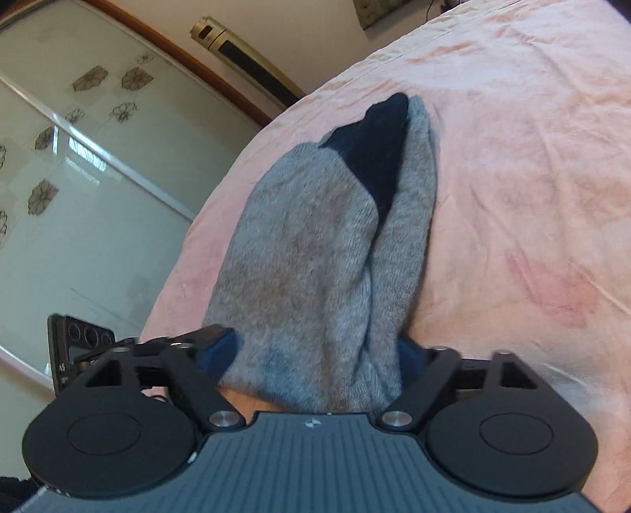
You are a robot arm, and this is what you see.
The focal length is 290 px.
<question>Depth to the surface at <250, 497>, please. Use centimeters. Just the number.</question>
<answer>3.7</answer>
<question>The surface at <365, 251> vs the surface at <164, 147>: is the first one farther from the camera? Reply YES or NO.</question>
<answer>NO.</answer>
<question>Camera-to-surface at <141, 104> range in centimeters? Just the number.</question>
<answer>96.4</answer>
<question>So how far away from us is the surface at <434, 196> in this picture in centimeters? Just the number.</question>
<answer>16.9</answer>
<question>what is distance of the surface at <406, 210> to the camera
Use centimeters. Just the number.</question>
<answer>16.2</answer>
